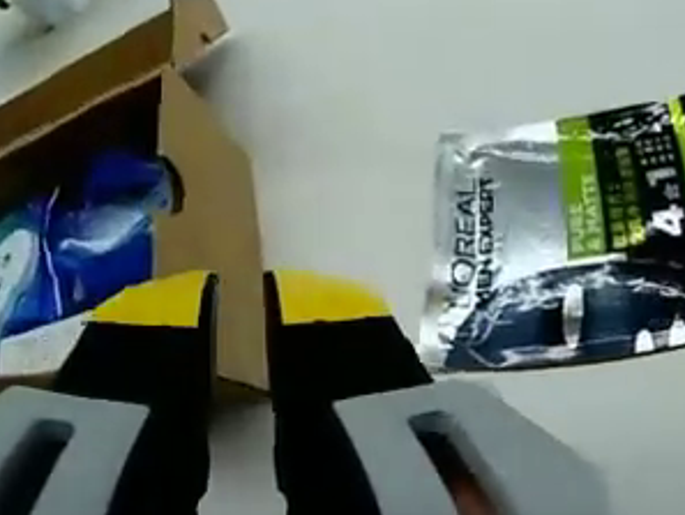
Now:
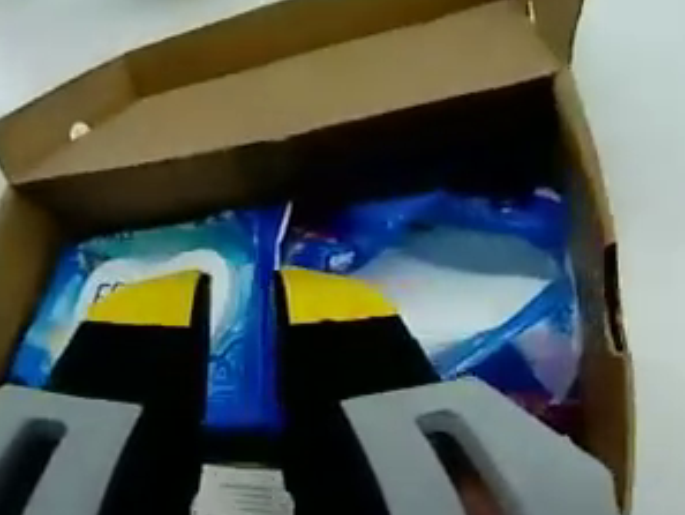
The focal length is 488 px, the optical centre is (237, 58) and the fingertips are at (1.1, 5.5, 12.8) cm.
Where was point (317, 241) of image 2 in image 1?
[67, 206]
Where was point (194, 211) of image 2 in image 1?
[8, 206]
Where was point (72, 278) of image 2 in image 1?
out of view
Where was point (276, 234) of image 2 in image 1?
[47, 208]
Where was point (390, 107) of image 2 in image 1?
[80, 111]
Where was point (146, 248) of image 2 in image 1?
out of view
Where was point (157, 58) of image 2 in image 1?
out of view
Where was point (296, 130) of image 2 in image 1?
[37, 136]
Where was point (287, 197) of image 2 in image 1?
[54, 183]
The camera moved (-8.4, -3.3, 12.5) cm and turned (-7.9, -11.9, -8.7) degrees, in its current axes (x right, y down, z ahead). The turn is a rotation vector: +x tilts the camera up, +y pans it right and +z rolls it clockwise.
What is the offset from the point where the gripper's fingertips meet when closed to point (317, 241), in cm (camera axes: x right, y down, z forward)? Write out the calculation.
Match in image 1: (67, 206)
Lens distortion: too large to triangulate
Estimated depth ≈ 18.0 cm
Right of the camera ≈ 3.1 cm
Down from the camera ≈ 7.2 cm
Offset = (right, down, depth) - fingertips = (3.1, 7.2, 18.0) - (1.1, 5.5, 12.8) = (2.0, 1.7, 5.2) cm
Is that point where the fingertips would close? no
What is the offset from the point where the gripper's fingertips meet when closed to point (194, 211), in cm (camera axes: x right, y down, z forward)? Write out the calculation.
Match in image 1: (8, 206)
Lens distortion: too large to triangulate
Estimated depth ≈ 22.8 cm
Right of the camera ≈ -2.1 cm
Down from the camera ≈ 7.4 cm
Offset = (right, down, depth) - fingertips = (-2.1, 7.4, 22.8) - (1.1, 5.5, 12.8) = (-3.2, 1.9, 10.0) cm
Is that point where the fingertips would close? no
